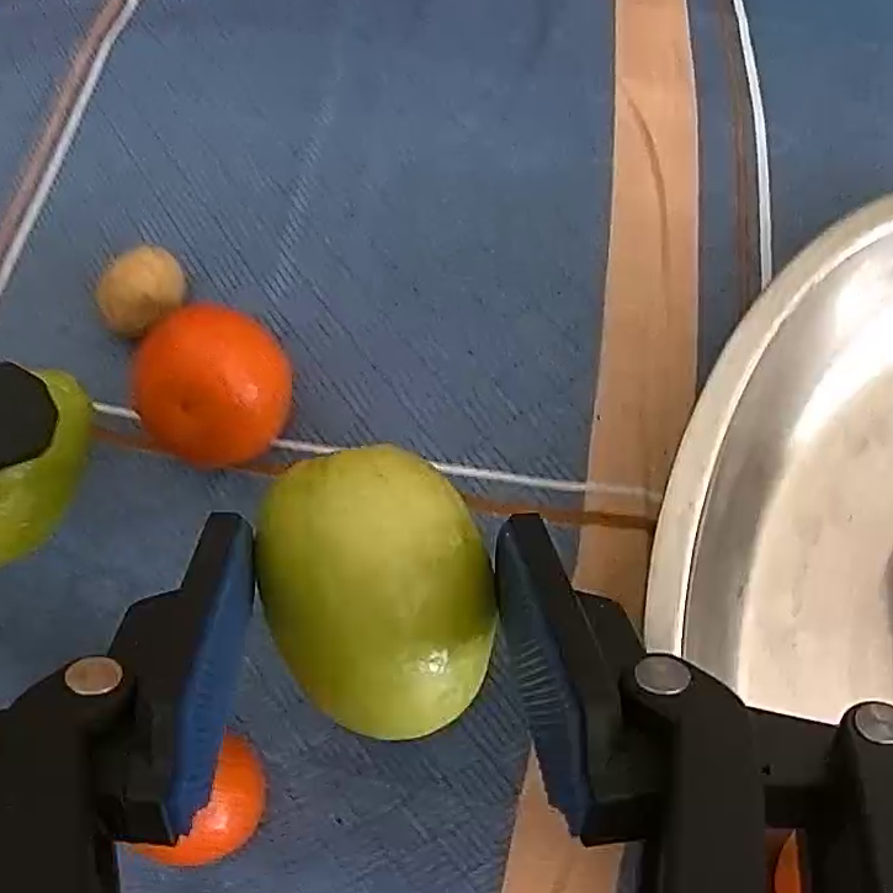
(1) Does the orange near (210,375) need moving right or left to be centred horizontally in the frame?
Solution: right
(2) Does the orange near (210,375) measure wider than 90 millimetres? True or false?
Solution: False.
